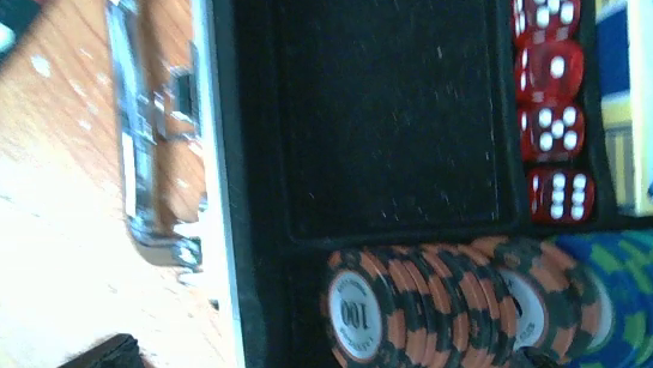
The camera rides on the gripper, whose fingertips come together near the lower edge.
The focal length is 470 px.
Input: lateral delta fingertips to the orange poker chips @ <419, 317>
Output: Relative to the jaws, the side-to-side position of the orange poker chips @ <419, 317> is 2.4 cm right.
Input: sideways move needed to align with the case @ <384, 94>?
Output: The sideways correction needed to align the end effector with the case @ <384, 94> is 1.8 cm right.
Input: If the gripper moves 4 cm in the direction it points, is it still short of the case @ <384, 94>, or not? True or false?
Output: true
Input: Is the orange poker chips @ <419, 317> still farther away than 5 cm along the line the tool tip is pointing? True or false?
Output: false
Input: What up/down adjustment of the end effector, in its own frame, centers it on the case @ <384, 94>?
Output: To bring the jaws onto the case @ <384, 94> vertically in the wrist view, the gripper should travel 3.2 cm up.
